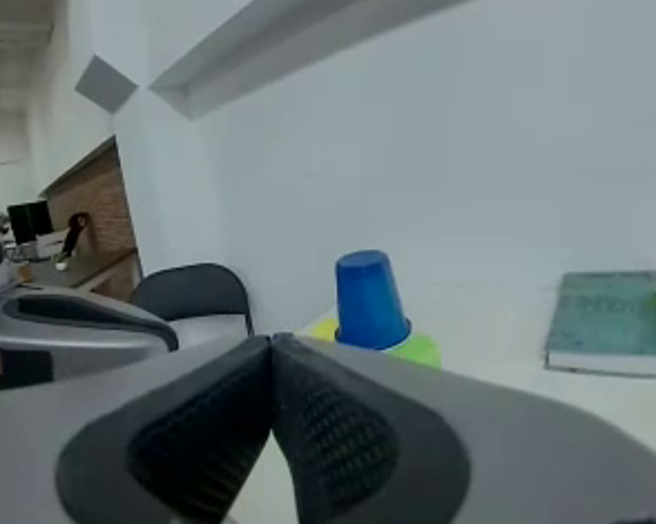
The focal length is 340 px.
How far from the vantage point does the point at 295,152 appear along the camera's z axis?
88.9cm

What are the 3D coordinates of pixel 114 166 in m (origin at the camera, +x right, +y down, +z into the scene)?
(-1.494, -0.619, 2.011)

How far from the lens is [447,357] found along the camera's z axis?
52.9 cm

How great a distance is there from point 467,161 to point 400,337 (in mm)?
461

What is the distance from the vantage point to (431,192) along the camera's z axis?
27.82 inches

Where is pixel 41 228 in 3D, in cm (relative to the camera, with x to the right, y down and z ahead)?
(-346.0, -22.3, 326.5)

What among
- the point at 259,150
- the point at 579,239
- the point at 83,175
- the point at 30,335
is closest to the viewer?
the point at 30,335

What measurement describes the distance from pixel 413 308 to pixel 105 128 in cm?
184.5

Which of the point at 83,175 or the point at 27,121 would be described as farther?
the point at 27,121

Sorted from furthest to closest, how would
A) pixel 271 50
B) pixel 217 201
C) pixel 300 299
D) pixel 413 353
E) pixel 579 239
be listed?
pixel 217 201
pixel 300 299
pixel 271 50
pixel 579 239
pixel 413 353

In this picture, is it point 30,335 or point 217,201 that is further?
point 217,201

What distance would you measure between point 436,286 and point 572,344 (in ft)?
1.19

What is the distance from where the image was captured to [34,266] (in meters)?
1.71

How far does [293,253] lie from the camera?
1.04 meters

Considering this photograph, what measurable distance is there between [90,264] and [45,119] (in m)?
2.64

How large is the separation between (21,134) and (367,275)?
635.5cm

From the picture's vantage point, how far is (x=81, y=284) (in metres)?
1.34

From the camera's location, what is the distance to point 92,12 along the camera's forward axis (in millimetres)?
802

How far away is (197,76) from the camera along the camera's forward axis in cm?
103.1

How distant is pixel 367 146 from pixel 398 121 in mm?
98

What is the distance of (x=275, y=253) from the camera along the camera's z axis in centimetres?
108.9

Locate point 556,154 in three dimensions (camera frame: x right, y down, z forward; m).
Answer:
(0.410, -0.166, 0.534)

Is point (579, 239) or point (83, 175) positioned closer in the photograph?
point (579, 239)
